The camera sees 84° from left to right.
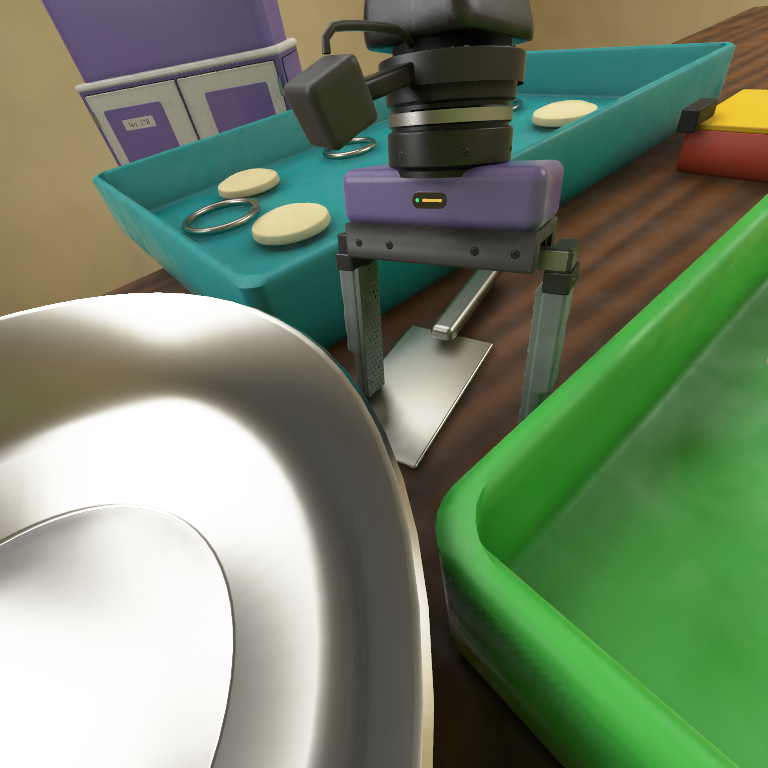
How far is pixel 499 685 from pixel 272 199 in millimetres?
704

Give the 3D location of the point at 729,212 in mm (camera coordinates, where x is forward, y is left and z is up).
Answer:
(458, -375, 186)

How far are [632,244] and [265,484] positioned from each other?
433 millimetres

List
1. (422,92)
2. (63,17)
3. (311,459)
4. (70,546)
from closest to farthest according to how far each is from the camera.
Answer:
(422,92)
(311,459)
(70,546)
(63,17)

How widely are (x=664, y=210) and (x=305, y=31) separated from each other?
233.9 cm

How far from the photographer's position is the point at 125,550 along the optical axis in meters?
0.263

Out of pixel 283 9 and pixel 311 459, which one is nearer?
pixel 311 459

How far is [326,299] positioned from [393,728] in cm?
30.3

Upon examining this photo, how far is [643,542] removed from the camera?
0.695ft

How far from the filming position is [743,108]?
1.709 ft

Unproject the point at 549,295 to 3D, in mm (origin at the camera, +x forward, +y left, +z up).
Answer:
(217, -85, 46)

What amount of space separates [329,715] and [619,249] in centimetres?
46.8

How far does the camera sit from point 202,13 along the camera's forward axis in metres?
0.864

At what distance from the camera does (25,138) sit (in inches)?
64.41

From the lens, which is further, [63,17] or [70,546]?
[63,17]

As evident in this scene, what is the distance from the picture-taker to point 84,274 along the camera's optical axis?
1.959 metres

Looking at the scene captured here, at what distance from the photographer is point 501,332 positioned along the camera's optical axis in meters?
0.371

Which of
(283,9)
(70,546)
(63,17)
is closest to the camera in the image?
(70,546)

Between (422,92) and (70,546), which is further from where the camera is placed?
(70,546)

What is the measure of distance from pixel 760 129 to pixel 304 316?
0.549 metres

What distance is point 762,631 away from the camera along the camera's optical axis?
178 mm

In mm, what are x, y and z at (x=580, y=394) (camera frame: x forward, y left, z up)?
(177, -82, -4)

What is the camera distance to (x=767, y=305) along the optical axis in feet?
1.057
